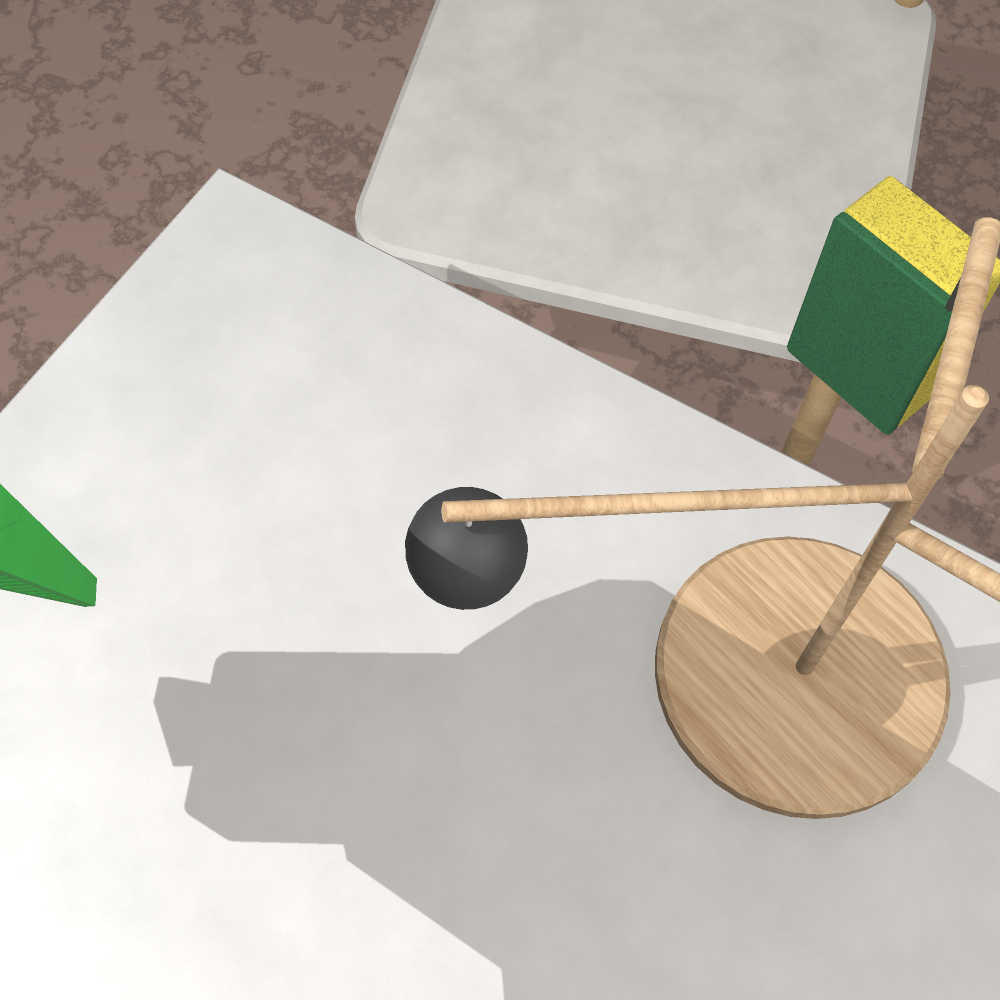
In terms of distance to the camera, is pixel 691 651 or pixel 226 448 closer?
pixel 691 651

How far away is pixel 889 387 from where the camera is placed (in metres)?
0.644

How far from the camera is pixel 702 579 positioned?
0.695 meters

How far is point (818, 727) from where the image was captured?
0.662m

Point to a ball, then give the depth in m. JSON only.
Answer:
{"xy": [464, 553], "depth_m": 0.466}

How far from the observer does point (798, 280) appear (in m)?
1.118

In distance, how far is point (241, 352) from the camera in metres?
0.765

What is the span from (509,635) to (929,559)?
234mm

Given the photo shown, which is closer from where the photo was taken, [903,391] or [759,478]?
[903,391]

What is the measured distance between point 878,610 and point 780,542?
58mm

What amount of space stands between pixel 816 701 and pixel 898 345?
0.173 meters

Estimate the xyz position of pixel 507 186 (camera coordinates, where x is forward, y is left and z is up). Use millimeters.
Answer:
(1152, -6, 258)

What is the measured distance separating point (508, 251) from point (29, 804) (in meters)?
0.625

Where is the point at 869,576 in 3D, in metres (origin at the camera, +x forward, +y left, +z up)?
(0.571, -0.151, -0.031)

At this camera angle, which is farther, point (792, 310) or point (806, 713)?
point (792, 310)

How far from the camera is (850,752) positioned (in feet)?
2.154

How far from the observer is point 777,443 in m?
1.581

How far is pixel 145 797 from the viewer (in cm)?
65.1
